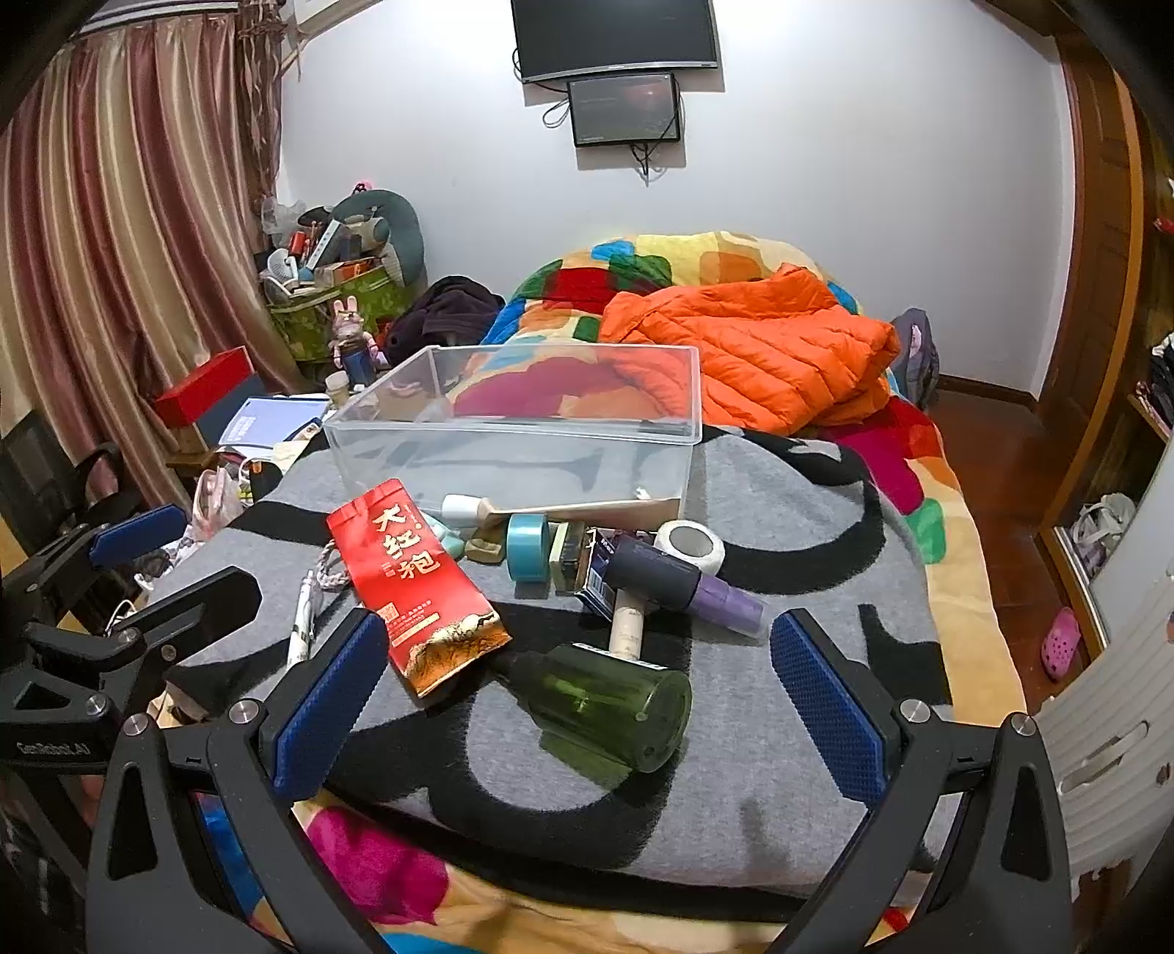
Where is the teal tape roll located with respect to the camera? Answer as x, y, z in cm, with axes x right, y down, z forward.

-2.6, 2.7, 24.0

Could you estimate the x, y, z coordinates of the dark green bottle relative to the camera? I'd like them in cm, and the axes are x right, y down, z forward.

1.7, 7.6, 14.1

